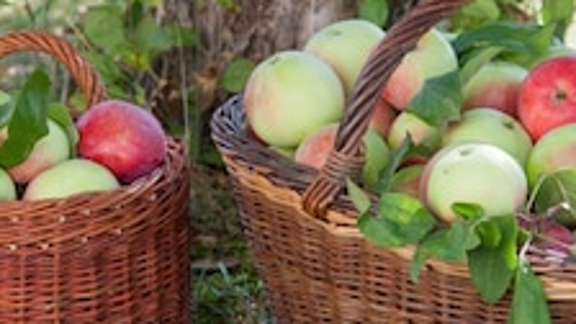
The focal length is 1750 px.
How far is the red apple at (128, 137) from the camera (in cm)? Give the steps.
Edge pixels: (77, 142), (167, 142)
Real span ≈ 13.5 cm
Span in pixels = 167 − 77 = 90 px
Distance = focal length × real span / span in pixels = 1750 × 13.5 / 90 = 262.5 cm
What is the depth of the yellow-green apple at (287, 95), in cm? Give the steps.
Edge pixels: (242, 101), (345, 101)
Real span ≈ 15.1 cm
Span in pixels = 345 − 242 = 103 px
Distance = focal length × real span / span in pixels = 1750 × 15.1 / 103 = 256.6 cm
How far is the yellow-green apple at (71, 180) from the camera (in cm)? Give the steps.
Edge pixels: (23, 197), (119, 182)
Real span ≈ 13.8 cm
Span in pixels = √((119 − 23)² + (197 − 182)²) = 97 px
Distance = focal length × real span / span in pixels = 1750 × 13.8 / 97 = 249.0 cm
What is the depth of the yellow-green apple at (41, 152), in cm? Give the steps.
Edge pixels: (66, 131), (21, 187)
Real span ≈ 10.4 cm
Span in pixels = √((66 − 21)² + (187 − 131)²) = 72 px
Distance = focal length × real span / span in pixels = 1750 × 10.4 / 72 = 252.8 cm
